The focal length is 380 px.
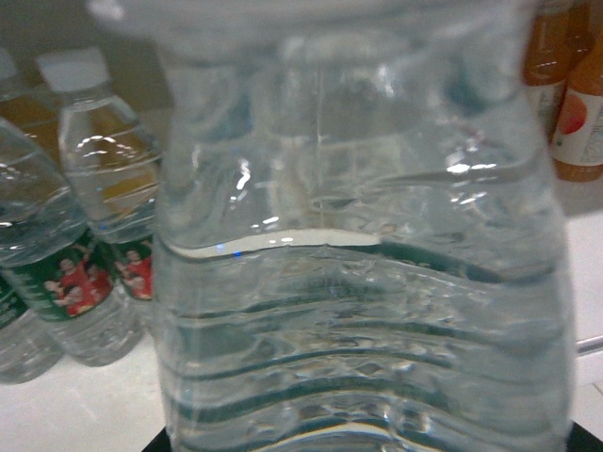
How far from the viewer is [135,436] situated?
0.255 meters

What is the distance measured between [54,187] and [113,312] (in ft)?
0.344

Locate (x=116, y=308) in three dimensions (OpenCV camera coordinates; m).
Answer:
(-0.149, 0.058, 0.287)

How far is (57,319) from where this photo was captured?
0.853ft

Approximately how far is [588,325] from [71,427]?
0.393 metres

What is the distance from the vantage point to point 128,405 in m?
0.274

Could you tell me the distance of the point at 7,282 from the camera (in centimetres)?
25.8

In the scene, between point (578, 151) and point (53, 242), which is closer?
point (53, 242)

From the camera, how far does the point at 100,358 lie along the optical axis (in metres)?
0.299

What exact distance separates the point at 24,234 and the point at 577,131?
530 millimetres

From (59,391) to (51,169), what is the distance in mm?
178

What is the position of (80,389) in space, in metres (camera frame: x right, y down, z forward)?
(-0.178, 0.122, 0.289)

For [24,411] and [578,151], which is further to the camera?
[578,151]

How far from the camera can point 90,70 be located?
203 mm

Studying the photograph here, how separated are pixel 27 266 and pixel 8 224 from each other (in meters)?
0.028

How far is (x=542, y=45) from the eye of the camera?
0.420 metres

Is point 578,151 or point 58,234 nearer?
point 58,234

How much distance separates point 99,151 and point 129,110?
0.031 metres

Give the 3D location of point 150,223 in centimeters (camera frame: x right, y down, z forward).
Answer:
(-10.0, -0.7, 23.6)

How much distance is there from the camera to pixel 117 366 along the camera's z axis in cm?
30.3

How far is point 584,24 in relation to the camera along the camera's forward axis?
0.407 metres
